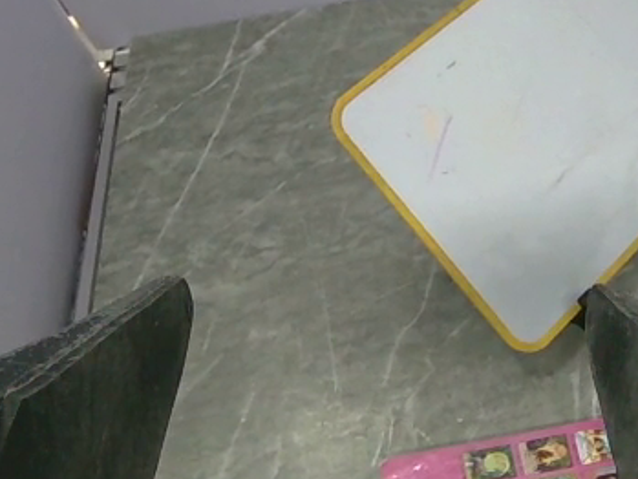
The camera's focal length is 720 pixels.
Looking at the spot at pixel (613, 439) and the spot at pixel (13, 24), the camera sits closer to the spot at pixel (613, 439).
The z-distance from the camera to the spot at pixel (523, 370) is 48.8 centimeters.
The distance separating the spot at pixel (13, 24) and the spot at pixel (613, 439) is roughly 61.3 centimeters.
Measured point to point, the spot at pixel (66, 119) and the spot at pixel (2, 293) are 19.9 centimeters apart.
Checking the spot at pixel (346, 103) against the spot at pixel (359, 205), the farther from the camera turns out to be the spot at pixel (359, 205).
